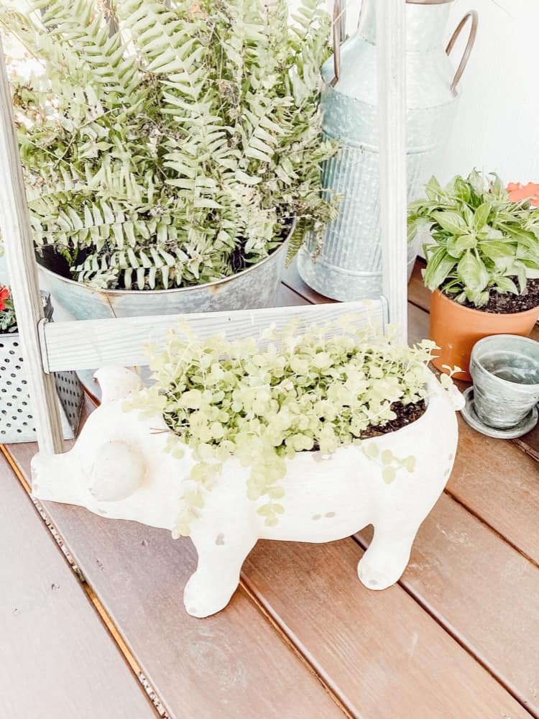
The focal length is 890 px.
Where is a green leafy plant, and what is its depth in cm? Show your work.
Pixel: (277, 401)
Opposite edges: (126, 408), (424, 369)
Apparent size = √((424 - 126)² + (408 - 369)²) = 301 px
Actual size ≈ 30.4 cm
Depth = focal length · actual size / apparent size = 890 · 30.4 / 301 = 89.9 cm
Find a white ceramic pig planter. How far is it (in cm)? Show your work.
Pixel: (233, 518)
Opposite edges: (35, 479), (438, 497)
Apparent size = √((438 - 35)² + (497 - 479)²) = 403 px
Actual size ≈ 41.5 cm
Depth = focal length · actual size / apparent size = 890 · 41.5 / 403 = 91.7 cm
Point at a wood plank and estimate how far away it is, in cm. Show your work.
Pixel: (155, 331)
Opposite edges: (46, 349), (382, 305)
Apparent size = √((382 - 46)² + (349 - 305)²) = 339 px
Actual size ≈ 40.0 cm
Depth = focal length · actual size / apparent size = 890 · 40.0 / 339 = 105.0 cm
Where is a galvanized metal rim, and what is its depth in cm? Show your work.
Pixel: (174, 290)
Opposite edges: (44, 272), (284, 251)
Apparent size = √((284 - 44)² + (272 - 251)²) = 241 px
Actual size ≈ 31.6 cm
Depth = focal length · actual size / apparent size = 890 · 31.6 / 241 = 116.7 cm
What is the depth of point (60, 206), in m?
1.096
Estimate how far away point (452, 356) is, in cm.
134.5
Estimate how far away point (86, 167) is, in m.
1.052
